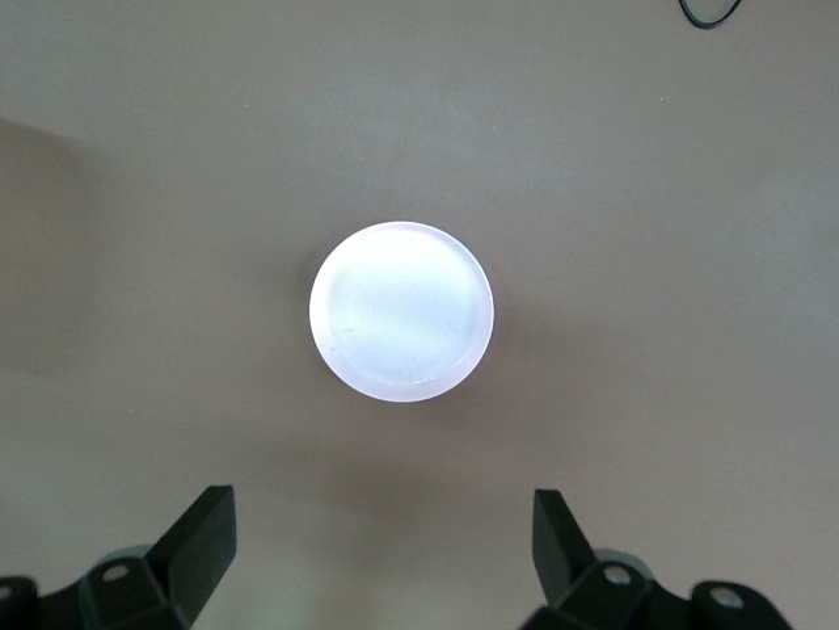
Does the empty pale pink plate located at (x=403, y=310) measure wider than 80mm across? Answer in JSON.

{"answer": true}

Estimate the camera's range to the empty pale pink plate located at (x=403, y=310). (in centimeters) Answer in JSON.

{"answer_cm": 52.5}

